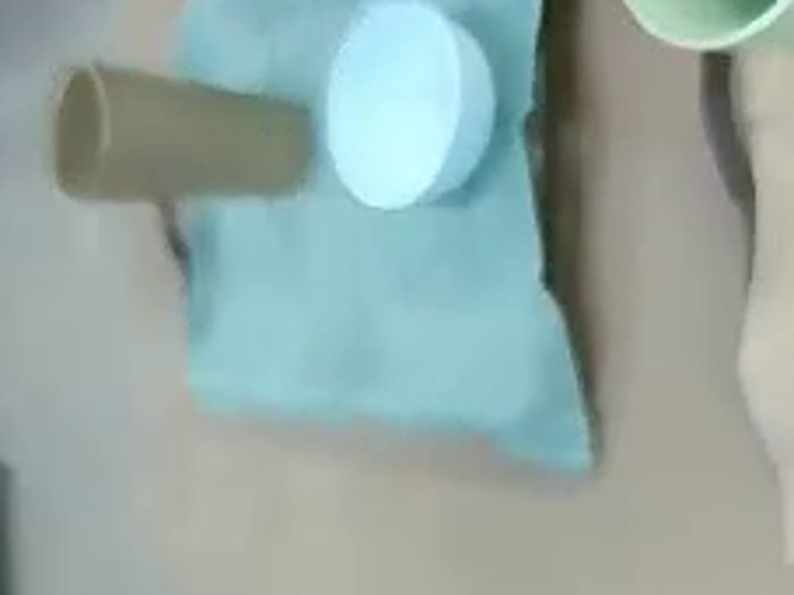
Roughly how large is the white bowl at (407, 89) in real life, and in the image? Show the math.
Real span: about 11.1 cm
Edges: (377, 203), (441, 11)
Span in the image = sqrt((441 - 377)^2 + (203 - 11)^2) = 202 px
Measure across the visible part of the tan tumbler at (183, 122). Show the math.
Real span: about 7.3 cm
Edges: (183, 82), (183, 194)
Span in the image = 194 - 82 = 112 px
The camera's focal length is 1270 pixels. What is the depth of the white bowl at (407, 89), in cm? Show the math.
Depth = focal length * real span / span in the image = 1270 * 11.1 / 202 = 69.8 cm
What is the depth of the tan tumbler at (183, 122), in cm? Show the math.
Depth = focal length * real span / span in the image = 1270 * 7.3 / 112 = 82.8 cm
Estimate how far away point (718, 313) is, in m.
0.58
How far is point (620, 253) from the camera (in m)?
0.62
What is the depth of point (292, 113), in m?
0.85
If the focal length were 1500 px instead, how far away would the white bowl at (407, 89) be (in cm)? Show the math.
Depth = focal length * real span / span in the image = 1500 * 11.1 / 202 = 82.4 cm
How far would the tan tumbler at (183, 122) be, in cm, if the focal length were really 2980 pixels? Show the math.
Depth = focal length * real span / span in the image = 2980 * 7.3 / 112 = 194.2 cm
